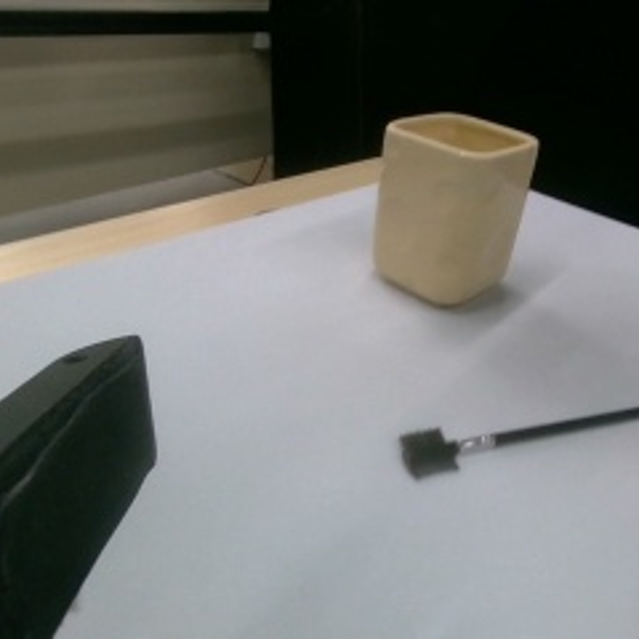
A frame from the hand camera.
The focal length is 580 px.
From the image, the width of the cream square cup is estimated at 9.6cm.
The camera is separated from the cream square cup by 35.6cm.
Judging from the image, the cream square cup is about 13.8cm long.
